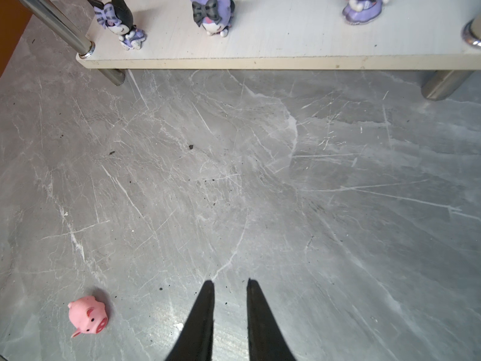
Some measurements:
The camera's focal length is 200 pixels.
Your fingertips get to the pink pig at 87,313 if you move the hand 6.5in left, 6.2in down and 3.3in forward.
